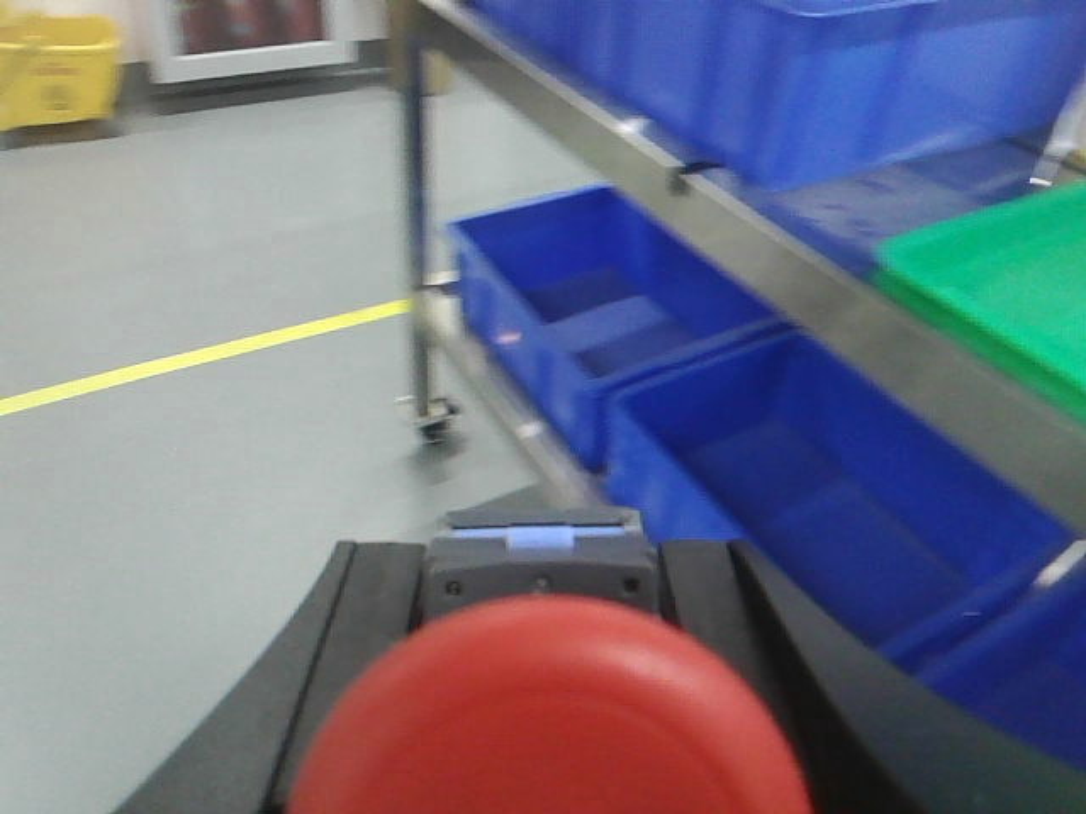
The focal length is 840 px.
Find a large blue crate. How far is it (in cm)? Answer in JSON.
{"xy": [767, 445], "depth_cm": 118.3}
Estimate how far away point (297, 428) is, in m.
1.761
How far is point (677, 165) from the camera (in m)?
0.729
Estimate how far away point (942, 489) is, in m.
1.008
